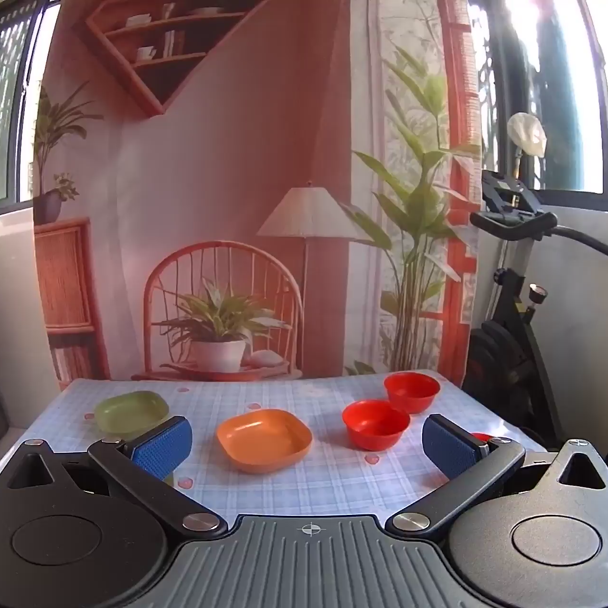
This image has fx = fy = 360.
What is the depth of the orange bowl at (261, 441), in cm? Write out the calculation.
Physical size ≈ 14.8 cm
Edge pixels: (225, 452), (307, 427)
Apparent size = √((307 − 225)² + (452 − 427)²) = 86 px
Distance from the camera = focal length × physical size ÷ apparent size = 360 × 14.8 ÷ 86 = 62.0 cm
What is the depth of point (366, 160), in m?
0.81
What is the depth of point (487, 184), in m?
0.92
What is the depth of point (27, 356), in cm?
122.7
